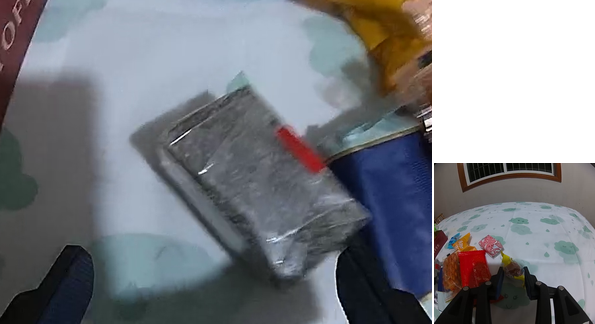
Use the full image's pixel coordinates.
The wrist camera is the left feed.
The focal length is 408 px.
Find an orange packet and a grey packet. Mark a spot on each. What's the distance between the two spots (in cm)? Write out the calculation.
Orange packet: pixel (384, 7), depth: about 15.6 cm
Grey packet: pixel (258, 185), depth: about 12.0 cm
Offset in the image plane: about 9.2 cm
Depth offset = 15.6 - 12.0 = 3.6 cm
Straight-line distance = sqrt(offset in the image plane^2 + depth offset^2) = sqrt(9.2^2 + 3.6^2) = 9.9 cm
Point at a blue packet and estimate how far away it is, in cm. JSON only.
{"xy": [410, 211], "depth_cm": 13.1}
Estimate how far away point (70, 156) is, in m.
0.14
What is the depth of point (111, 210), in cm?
13.7
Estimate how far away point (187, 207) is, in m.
0.14
